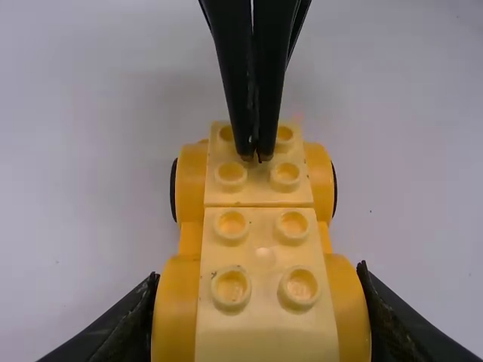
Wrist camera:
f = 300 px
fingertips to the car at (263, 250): 1.0 in.
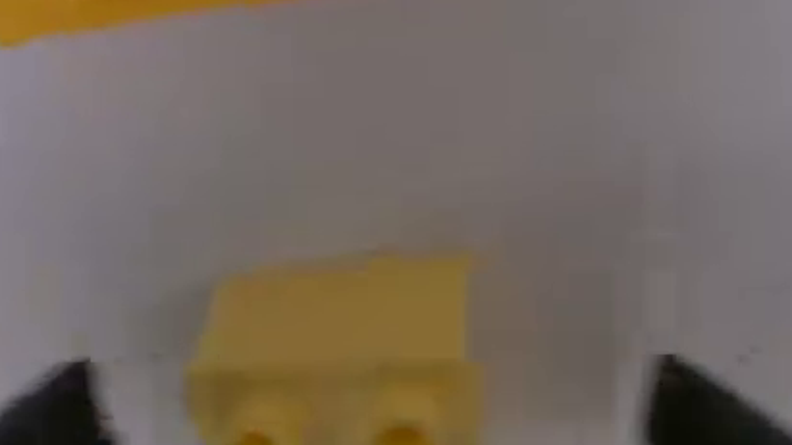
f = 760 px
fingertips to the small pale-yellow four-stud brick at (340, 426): 0.6 in.
